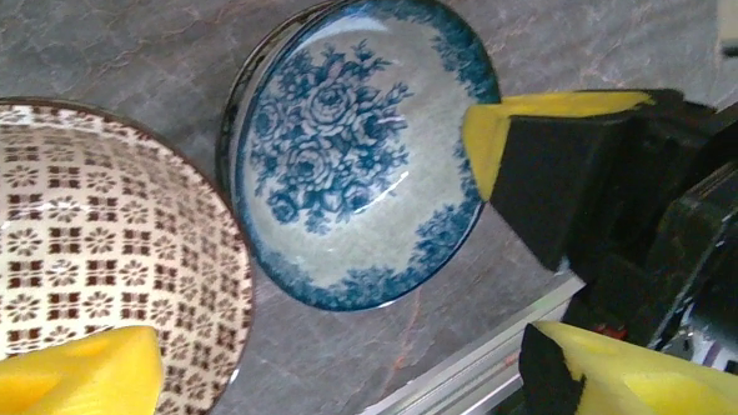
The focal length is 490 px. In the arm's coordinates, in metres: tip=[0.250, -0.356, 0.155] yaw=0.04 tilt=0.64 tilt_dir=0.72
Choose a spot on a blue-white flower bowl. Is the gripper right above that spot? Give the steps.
Blue-white flower bowl: pixel (356, 200)
Going straight down, the gripper lands at: (234, 269)
Gap right in the picture ~ 0.071 m
Gap up in the picture ~ 0.011 m
Picture right, in the arm's axes = (cos(yaw), sin(yaw)) = (cos(0.04), sin(0.04)) = (0.999, 0.040)
Picture up, in the arm's axes = (-sin(yaw), cos(yaw)) = (-0.040, 0.999)
Move = gap right * picture right + gap up * picture up = 0.071 * (0.999, 0.040) + 0.011 * (-0.040, 0.999) = (0.070, 0.014) m
New position = tip + move = (0.250, -0.356) + (0.070, 0.014) = (0.320, -0.342) m
Length of the move = sqrt(0.070**2 + 0.014**2) = 0.071 m
Lined up (within 0.02 m)? 0.071 >= 0.02, so no
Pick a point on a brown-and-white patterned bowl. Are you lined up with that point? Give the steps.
Brown-and-white patterned bowl: pixel (81, 229)
Going straight down, the gripper lands at: (234, 269)
Gap right in the picture ~ -0.041 m
Gap up in the picture ~ 0.009 m
Picture right, in the arm's axes = (cos(yaw), sin(yaw)) = (cos(0.04), sin(0.04)) = (0.999, 0.040)
Picture up, in the arm's axes = (-sin(yaw), cos(yaw)) = (-0.040, 0.999)
Move = gap right * picture right + gap up * picture up = -0.041 * (0.999, 0.040) + 0.009 * (-0.040, 0.999) = (-0.041, 0.007) m
New position = tip + move = (0.250, -0.356) + (-0.041, 0.007) = (0.209, -0.349) m
Length of the move = sqrt((-0.041)**2 + 0.007**2) = 0.042 m
Lined up (within 0.02 m)? 0.042 >= 0.02, so no
